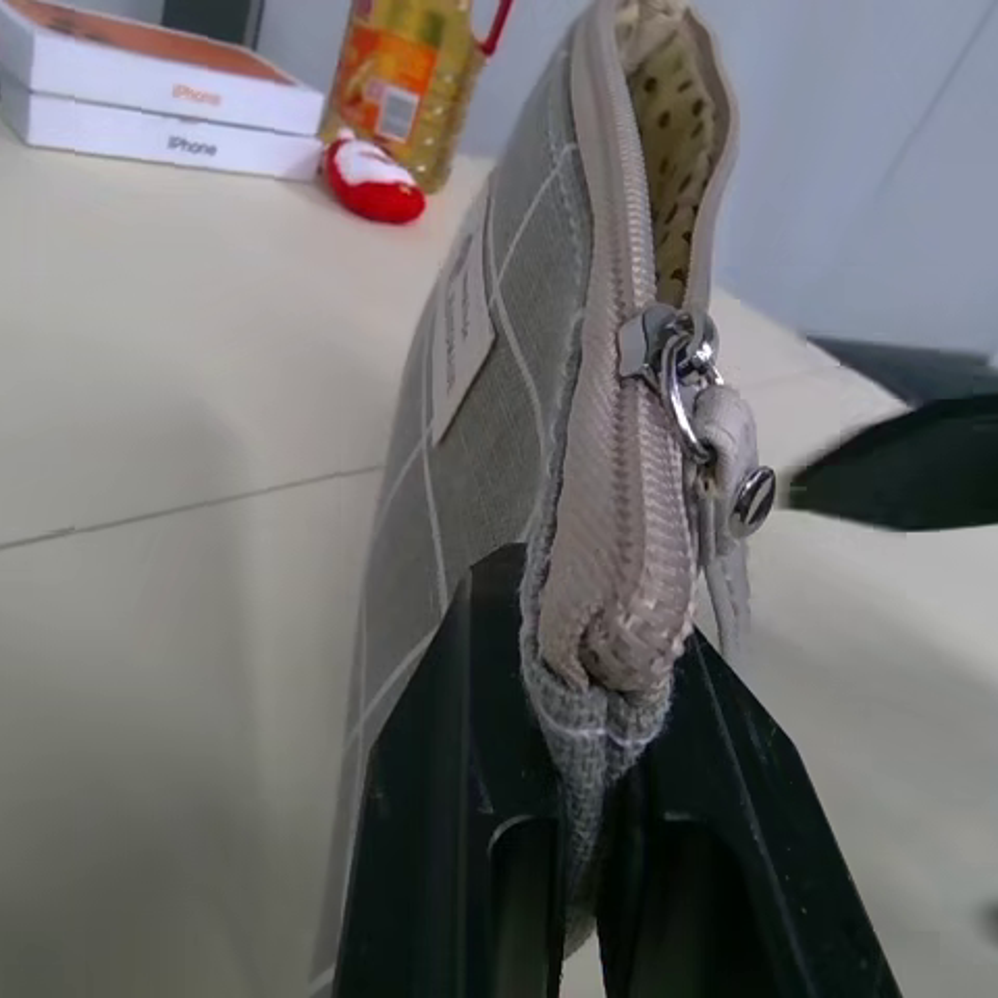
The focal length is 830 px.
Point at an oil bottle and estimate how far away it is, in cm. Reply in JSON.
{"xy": [412, 53], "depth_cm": 56.6}
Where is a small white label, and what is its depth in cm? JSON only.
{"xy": [462, 331], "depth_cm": 14.4}
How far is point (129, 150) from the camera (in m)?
0.480
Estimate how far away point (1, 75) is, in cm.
45.0
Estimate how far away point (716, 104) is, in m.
0.138
